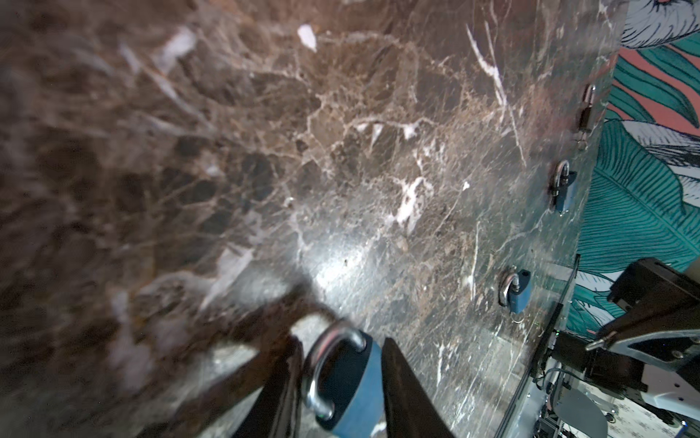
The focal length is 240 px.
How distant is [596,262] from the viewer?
70.5 centimetres

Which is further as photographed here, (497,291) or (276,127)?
(497,291)

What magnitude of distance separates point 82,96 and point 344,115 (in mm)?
69

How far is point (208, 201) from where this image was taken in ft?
0.223

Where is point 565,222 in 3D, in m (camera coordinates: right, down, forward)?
(0.423, 0.019, 0.466)

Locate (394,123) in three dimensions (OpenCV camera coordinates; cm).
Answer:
(2.3, -3.7, 11.0)

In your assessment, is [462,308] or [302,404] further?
[462,308]

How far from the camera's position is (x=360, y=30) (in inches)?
3.52

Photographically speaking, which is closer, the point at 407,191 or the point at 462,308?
the point at 407,191

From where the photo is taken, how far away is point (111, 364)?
6.1 centimetres

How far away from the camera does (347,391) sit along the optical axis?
9.9 cm

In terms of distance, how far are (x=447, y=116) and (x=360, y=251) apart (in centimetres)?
8.7

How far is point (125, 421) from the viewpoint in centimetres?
6.5

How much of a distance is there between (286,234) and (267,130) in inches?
1.27

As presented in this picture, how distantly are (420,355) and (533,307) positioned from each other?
37.8 cm

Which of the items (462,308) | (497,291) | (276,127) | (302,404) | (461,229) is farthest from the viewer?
(497,291)

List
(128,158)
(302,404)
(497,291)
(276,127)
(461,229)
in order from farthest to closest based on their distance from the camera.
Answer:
1. (497,291)
2. (461,229)
3. (302,404)
4. (276,127)
5. (128,158)

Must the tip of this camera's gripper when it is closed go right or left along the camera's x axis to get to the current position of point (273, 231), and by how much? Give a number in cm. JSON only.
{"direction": "left", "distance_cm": 2.2}

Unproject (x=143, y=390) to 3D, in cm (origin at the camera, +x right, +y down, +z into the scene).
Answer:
(-5.4, 4.5, 6.6)

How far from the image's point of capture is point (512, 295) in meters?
0.283

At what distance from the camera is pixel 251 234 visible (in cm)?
7.7

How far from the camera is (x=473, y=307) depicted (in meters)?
0.222

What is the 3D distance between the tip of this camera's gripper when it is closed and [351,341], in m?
0.010

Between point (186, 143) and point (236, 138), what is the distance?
0.041ft

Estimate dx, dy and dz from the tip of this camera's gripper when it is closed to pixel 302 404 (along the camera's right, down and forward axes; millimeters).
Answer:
(-17, 26, 11)

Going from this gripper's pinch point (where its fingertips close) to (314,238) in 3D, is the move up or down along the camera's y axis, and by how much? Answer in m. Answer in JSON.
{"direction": "up", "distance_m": 0.041}

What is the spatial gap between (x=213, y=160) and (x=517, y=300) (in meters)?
0.341
